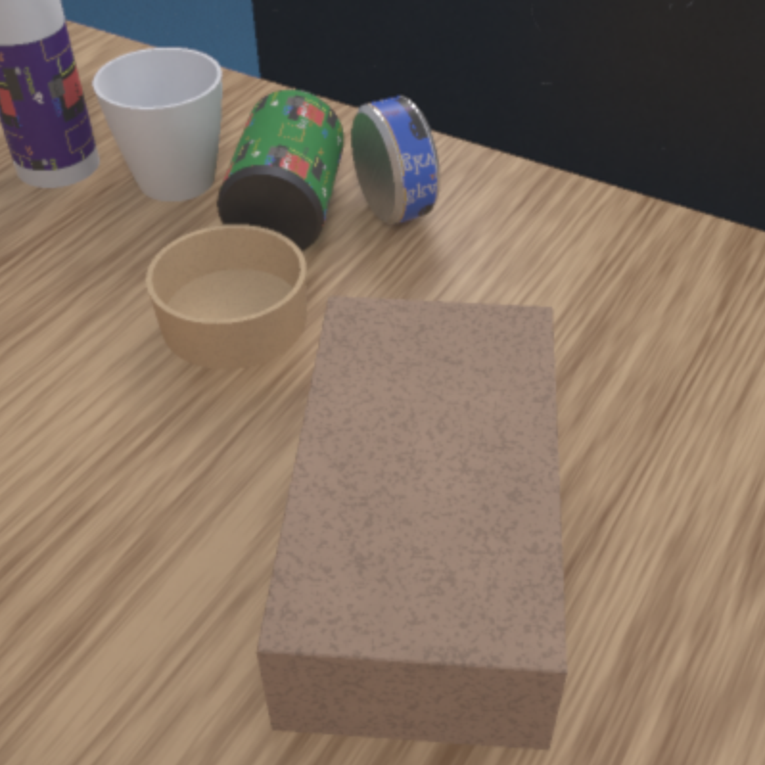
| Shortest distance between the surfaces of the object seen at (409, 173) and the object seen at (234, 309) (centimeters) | 8 |
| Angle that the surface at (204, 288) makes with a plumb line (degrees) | 89 |
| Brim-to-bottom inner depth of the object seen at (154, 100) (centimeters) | 8 |
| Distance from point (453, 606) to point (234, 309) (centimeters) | 31 |
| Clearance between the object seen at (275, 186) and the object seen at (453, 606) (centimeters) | 12 |
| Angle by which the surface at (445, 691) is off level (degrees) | 90 |
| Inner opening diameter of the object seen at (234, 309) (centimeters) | 9 |
